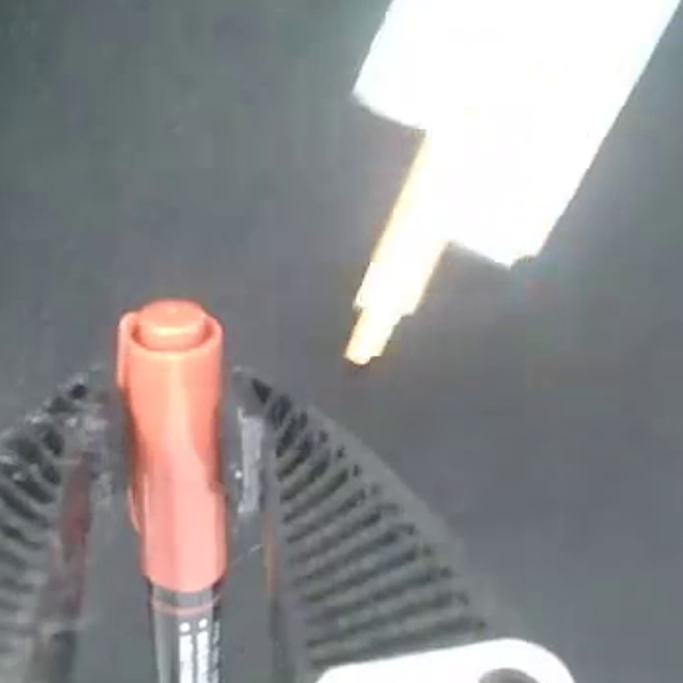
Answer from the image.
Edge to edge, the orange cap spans 1.1 centimeters.
